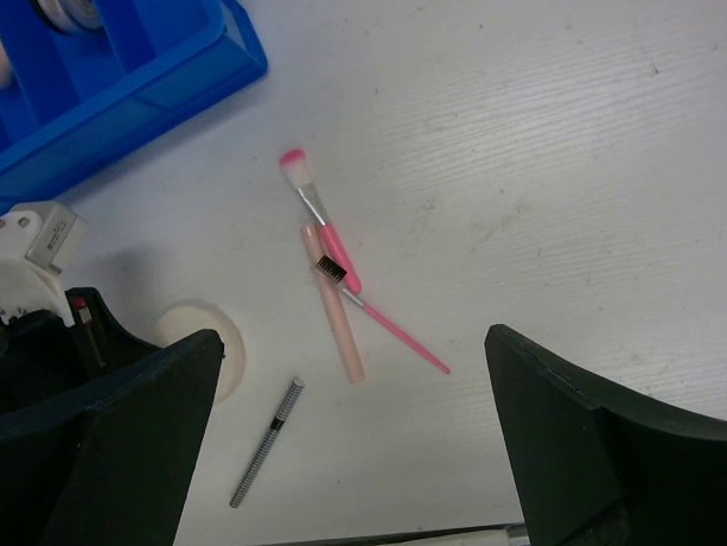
- What's the distance from my viewpoint to the spot at pixel column 636, row 476 (centimeters)?
- 6.6 cm
- How far away does the spot at pixel column 381, row 419 sit from the point where this was shot (centimeters)?
- 37.3 cm
- How far away does the spot at pixel column 389, row 520 sit from the point where this was shot (centimeters)?
- 37.9 cm
- Estimate how far from the lens the spot at pixel column 619, row 57 is. Measure in centimeters.
- 31.8 cm
- In the actual world, the spot at pixel column 488, row 188 is how far from the spot at pixel column 619, row 57 (centimeters)?
- 12.4 cm
- does the spot at pixel column 488, row 188 sit further than 62 cm away from the lens
- No
- How far away from the viewer does the spot at pixel column 503, row 176 sit (centimeters)?
- 34.0 cm
